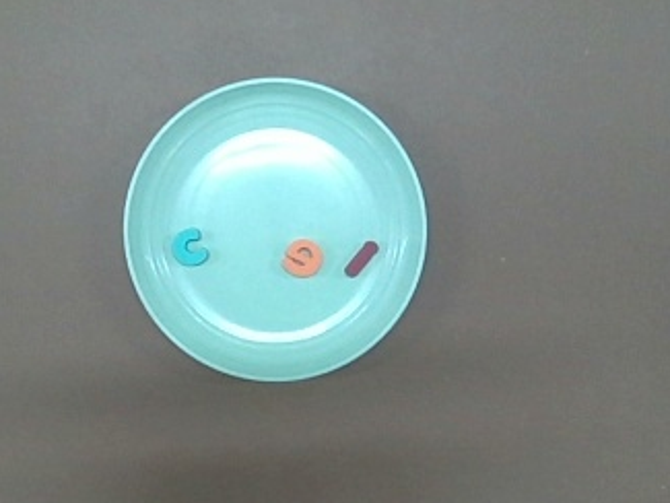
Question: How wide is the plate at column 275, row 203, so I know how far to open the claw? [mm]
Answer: About 196mm.

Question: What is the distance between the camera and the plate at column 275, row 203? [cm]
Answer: About 53.7cm.

